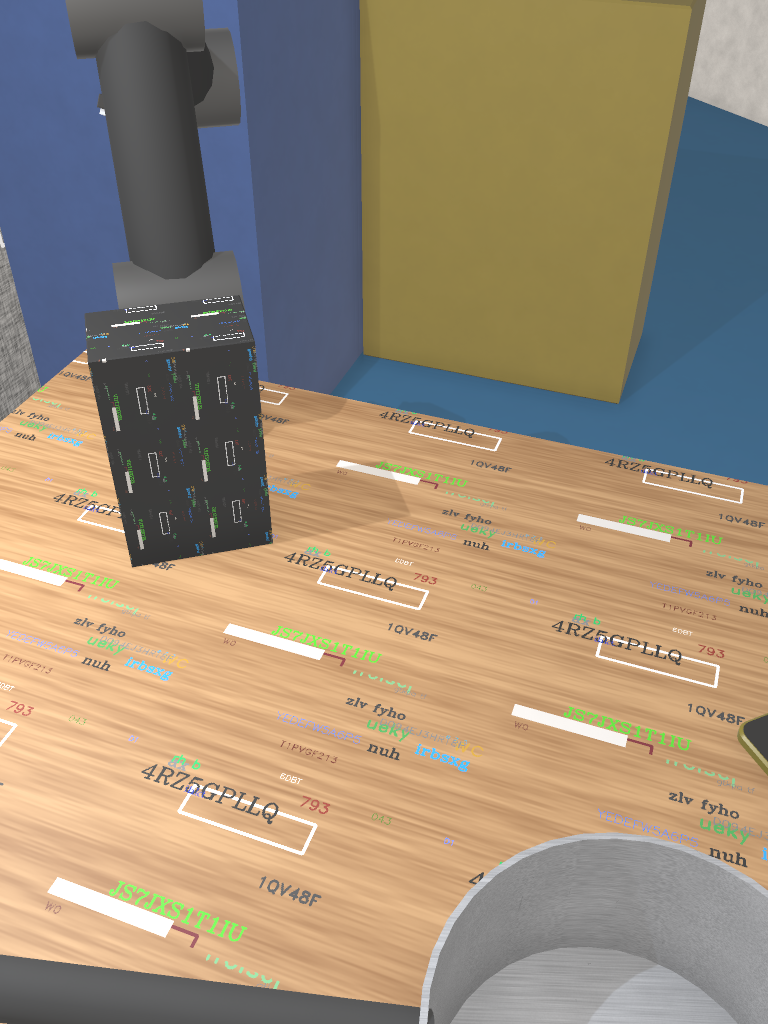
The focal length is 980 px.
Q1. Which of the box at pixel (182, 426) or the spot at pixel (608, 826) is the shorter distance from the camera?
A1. The spot at pixel (608, 826).

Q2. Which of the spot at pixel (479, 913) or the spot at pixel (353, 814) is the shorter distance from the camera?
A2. The spot at pixel (479, 913).

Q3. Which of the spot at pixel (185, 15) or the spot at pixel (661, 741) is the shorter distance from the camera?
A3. The spot at pixel (661, 741).

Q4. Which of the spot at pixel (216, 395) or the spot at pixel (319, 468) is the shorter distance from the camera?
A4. The spot at pixel (216, 395).

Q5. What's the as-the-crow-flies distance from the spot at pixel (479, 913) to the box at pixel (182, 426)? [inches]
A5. Roughly 14.1 inches.

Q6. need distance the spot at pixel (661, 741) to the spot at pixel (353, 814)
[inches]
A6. Roughly 7.4 inches.

